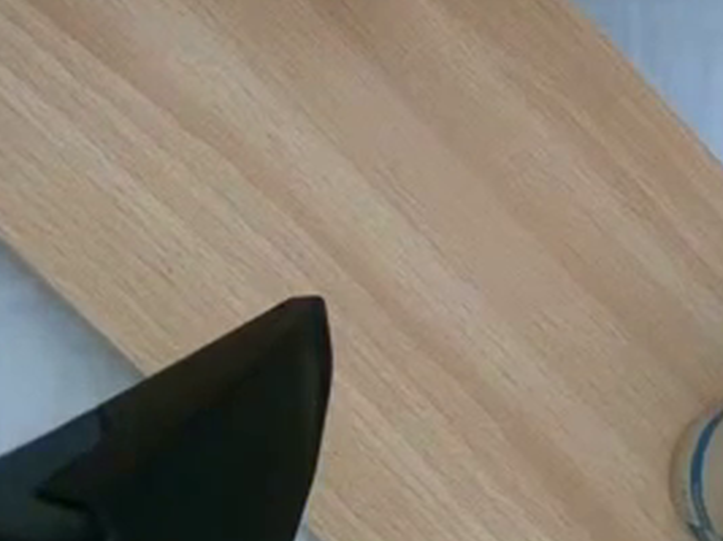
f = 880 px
**Question:** What is the depth value of the surface at <364, 236>?
**Answer:** 28.4 centimeters

**Question:** How far away does the surface at <39, 60> sit from the point where this was shot?
**Answer:** 27.1 centimeters

**Question:** In terms of distance from the camera, does the surface at <610, 96> exceed the surface at <280, 390>?
**Answer:** yes

**Question:** Report the point-to-point distance between the surface at <610, 96> and the surface at <226, 63>.
**Answer:** 13.7 centimeters

**Question:** Determine the distance from the surface at <39, 60> to the surface at <710, 496>.
**Answer:** 24.4 centimeters

**Question:** What depth would a depth sensor at the camera report for the surface at <556, 331>?
**Answer:** 29.4 centimeters

**Question:** What's the z-distance of the surface at <226, 63> from the camera?
**Answer:** 28.3 centimeters

